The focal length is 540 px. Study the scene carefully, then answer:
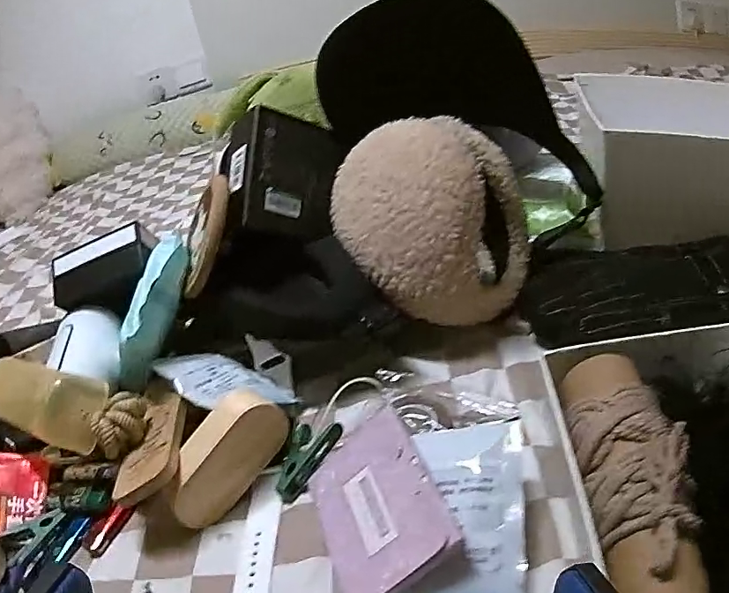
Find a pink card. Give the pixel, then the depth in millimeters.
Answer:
(387, 511), 240 millimeters

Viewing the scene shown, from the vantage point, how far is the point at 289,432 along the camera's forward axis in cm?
32.3

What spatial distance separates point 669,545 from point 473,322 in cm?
22.7

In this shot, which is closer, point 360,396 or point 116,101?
point 360,396

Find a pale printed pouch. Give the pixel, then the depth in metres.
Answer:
[484,502], 0.230 metres

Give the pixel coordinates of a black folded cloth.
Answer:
(682, 286)

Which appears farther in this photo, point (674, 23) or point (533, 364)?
point (674, 23)

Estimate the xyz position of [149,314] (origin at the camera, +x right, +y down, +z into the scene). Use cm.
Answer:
(-14.9, 0.9, 35.9)

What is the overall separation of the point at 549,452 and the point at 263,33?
3.768 feet

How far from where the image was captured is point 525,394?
1.079 ft

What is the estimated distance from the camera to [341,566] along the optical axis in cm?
23.6

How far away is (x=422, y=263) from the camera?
1.139ft

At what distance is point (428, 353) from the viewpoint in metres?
0.381

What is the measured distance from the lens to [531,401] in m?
0.320

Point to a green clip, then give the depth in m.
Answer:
(308, 458), 0.293 m

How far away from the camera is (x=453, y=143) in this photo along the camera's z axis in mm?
350

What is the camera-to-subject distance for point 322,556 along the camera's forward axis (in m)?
0.249

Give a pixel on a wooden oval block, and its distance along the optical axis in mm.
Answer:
(228, 454), 282 mm

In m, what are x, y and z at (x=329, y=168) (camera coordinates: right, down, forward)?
(-0.026, -0.101, 0.419)

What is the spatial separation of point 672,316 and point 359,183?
0.232 metres

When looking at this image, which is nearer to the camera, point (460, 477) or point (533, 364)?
point (460, 477)

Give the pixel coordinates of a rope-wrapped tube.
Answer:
(638, 484)

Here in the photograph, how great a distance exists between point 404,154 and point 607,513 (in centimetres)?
25.0
